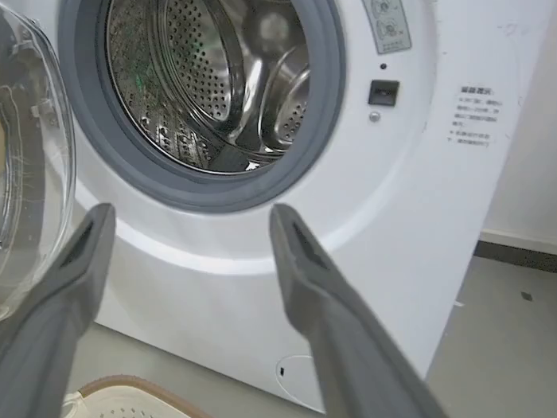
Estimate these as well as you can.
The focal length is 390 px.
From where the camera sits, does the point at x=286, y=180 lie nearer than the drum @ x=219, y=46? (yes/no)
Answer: Yes
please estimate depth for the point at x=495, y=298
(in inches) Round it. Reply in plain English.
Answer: The point at x=495, y=298 lies at roughly 34 inches from the camera.
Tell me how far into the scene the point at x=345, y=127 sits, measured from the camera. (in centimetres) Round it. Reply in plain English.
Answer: The point at x=345, y=127 lies at roughly 38 centimetres from the camera.
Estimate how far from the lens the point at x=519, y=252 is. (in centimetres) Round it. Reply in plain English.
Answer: The point at x=519, y=252 appears at a camera distance of 93 centimetres.
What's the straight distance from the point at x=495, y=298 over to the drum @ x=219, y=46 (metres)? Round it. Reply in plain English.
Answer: The direct distance between the point at x=495, y=298 and the drum @ x=219, y=46 works out to 0.72 metres.
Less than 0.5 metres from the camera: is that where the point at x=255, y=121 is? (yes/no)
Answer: No
